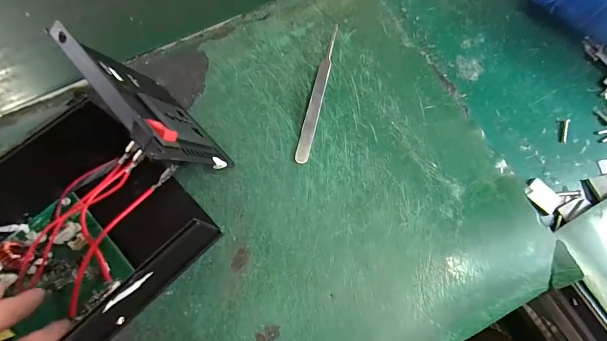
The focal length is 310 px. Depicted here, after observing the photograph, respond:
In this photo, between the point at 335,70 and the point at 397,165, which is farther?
the point at 335,70

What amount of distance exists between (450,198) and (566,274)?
8.7 centimetres

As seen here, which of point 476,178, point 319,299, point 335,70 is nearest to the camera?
point 319,299

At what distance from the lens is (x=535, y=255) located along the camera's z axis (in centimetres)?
20.7

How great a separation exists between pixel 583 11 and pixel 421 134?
0.563ft

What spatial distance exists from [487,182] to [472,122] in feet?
0.159

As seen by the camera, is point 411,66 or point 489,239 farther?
point 411,66

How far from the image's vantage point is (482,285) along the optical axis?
0.668 feet

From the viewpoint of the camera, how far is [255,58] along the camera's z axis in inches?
10.00

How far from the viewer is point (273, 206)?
0.220m

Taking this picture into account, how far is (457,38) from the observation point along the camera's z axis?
26.6 centimetres

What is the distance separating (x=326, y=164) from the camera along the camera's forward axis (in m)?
0.230

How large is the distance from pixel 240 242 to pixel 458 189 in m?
0.161

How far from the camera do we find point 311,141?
0.232 meters

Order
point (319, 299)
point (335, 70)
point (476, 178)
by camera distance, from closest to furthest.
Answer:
1. point (319, 299)
2. point (476, 178)
3. point (335, 70)

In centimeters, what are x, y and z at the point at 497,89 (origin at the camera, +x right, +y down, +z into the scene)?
(15.8, -6.6, 25.1)

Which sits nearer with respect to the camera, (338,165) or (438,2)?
(338,165)

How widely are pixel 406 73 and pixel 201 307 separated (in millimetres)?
232

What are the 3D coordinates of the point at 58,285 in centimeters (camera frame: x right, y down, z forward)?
(-15.3, 7.2, 19.2)

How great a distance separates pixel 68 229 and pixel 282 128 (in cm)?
15.6

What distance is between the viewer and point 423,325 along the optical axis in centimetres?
19.9

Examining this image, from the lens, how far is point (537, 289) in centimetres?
20.7

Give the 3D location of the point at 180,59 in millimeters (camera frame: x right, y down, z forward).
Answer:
(-101, -91, 253)
